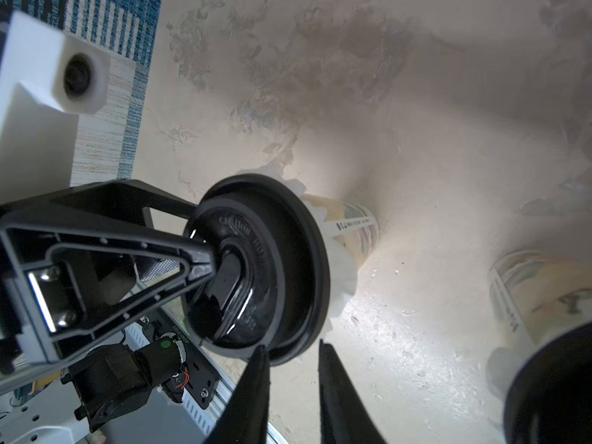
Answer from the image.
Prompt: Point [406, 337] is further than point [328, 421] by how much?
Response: 7.3 inches.

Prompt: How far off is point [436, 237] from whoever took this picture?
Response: 9.3 inches.

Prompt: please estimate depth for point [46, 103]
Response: 4.5 inches.

